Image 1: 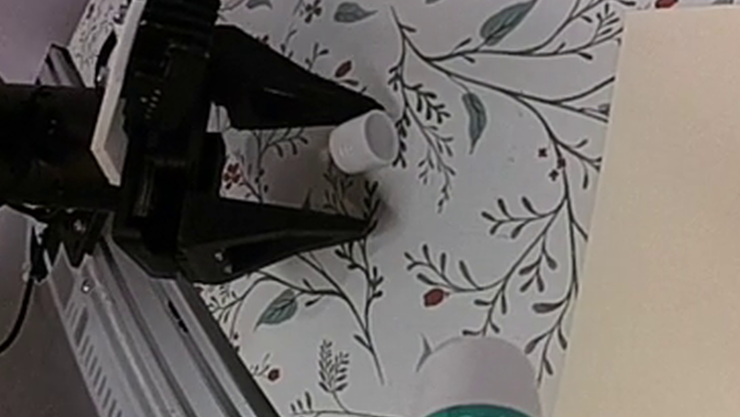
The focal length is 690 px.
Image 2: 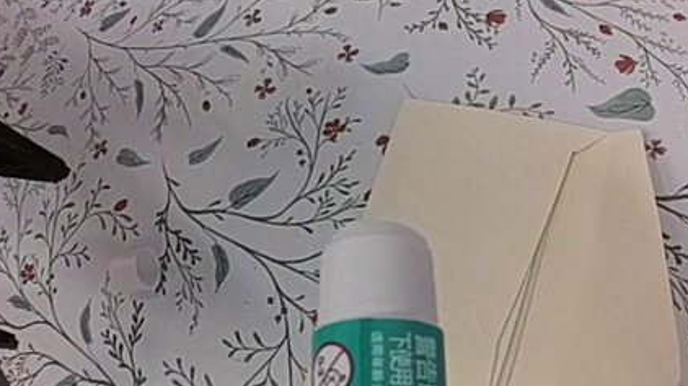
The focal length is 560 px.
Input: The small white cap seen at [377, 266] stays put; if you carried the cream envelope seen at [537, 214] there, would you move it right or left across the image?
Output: left
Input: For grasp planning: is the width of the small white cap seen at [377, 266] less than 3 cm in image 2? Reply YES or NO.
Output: YES
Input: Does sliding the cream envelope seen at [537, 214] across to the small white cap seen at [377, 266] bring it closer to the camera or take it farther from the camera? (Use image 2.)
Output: closer
